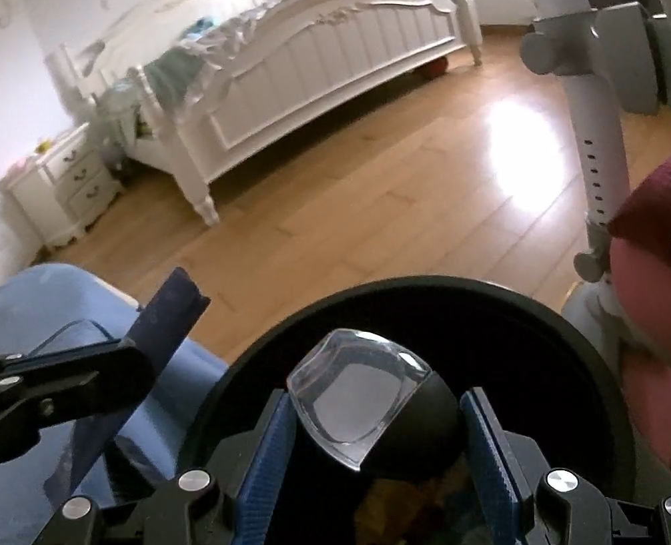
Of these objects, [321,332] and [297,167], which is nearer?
[321,332]

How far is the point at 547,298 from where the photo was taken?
2.516 ft

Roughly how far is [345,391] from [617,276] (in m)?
0.345

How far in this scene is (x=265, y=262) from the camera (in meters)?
1.234

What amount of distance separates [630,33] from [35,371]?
0.381 m

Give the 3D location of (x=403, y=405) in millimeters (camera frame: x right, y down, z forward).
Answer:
(18, 36, 108)

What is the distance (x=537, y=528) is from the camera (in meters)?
0.059

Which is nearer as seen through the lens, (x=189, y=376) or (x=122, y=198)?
(x=189, y=376)

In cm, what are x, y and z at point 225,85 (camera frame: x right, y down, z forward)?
(-42.2, -70.0, 139.4)

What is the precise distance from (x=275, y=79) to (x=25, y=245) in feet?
6.468

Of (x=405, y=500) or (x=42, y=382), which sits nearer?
(x=42, y=382)

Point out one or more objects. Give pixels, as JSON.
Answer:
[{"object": "clear plastic cup", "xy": [357, 393]}]

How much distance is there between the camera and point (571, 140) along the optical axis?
120.2cm

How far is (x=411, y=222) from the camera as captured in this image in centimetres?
113.0

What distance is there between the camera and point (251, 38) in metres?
1.345

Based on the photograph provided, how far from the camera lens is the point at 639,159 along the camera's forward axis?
3.290ft

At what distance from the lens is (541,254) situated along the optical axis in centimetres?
86.6

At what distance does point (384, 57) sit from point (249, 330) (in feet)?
4.890
